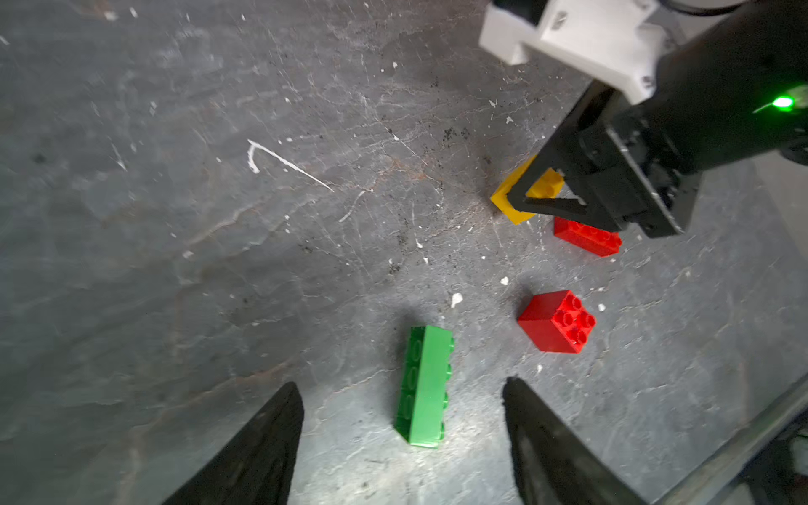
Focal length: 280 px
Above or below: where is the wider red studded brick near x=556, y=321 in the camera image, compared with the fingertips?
Above.
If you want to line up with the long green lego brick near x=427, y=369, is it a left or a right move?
Right.
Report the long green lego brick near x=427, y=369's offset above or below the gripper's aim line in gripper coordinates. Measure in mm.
56 mm down.
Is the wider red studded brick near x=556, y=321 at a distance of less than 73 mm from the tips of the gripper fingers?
No.
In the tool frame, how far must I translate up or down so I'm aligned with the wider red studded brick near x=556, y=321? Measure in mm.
54 mm down.
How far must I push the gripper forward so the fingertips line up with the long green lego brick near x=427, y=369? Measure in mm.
59 mm.
